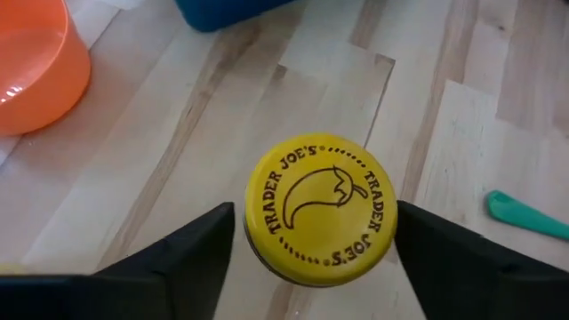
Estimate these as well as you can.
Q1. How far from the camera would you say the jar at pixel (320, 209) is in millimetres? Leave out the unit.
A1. 86

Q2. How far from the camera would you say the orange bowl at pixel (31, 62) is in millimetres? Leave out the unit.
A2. 217

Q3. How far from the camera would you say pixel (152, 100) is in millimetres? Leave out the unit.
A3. 216

